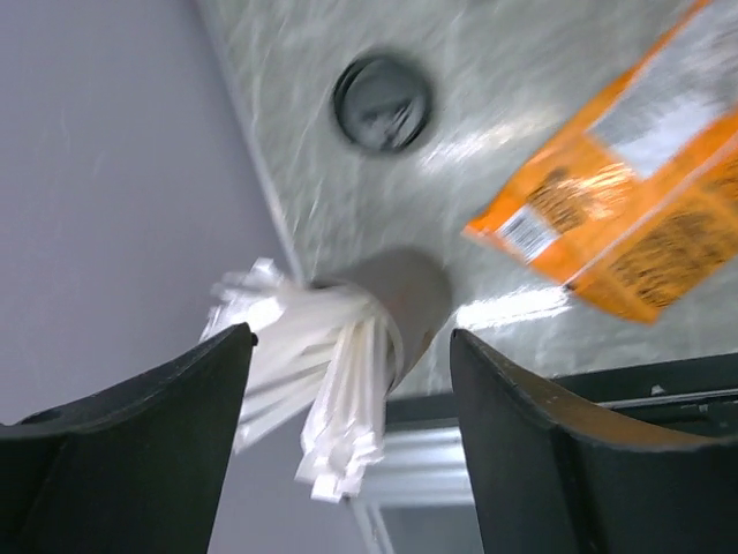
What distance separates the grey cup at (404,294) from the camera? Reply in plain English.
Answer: I'd estimate 36.1 cm.
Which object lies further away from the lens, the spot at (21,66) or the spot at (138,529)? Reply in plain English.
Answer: The farther one is the spot at (21,66).
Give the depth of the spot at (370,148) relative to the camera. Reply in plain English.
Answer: It's 43.9 cm away.
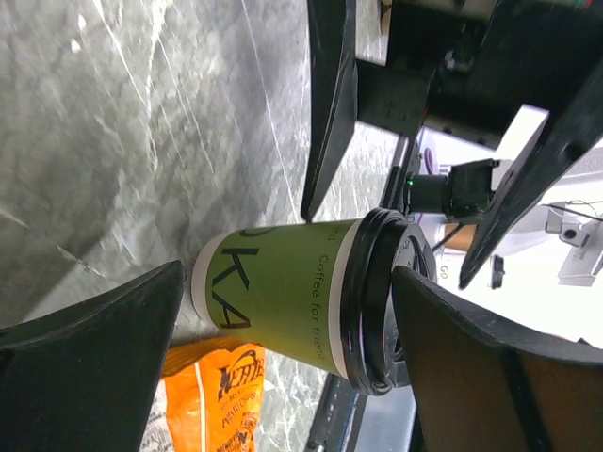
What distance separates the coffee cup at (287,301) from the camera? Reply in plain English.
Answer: I'd estimate 16.8 cm.
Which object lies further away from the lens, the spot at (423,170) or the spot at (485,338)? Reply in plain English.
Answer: The farther one is the spot at (423,170).
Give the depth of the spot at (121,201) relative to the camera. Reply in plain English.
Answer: It's 17.2 cm away.
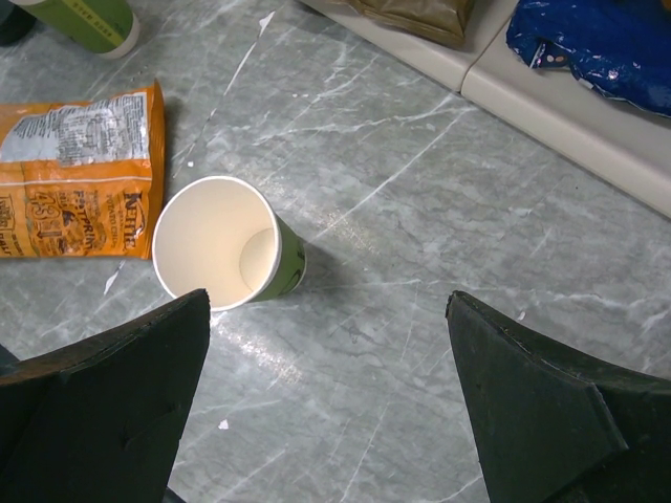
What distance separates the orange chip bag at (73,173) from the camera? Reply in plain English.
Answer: I'd estimate 38.9 cm.
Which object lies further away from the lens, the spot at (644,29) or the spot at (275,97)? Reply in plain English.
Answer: The farther one is the spot at (275,97).
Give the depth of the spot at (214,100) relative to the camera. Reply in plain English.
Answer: It's 40.9 cm away.
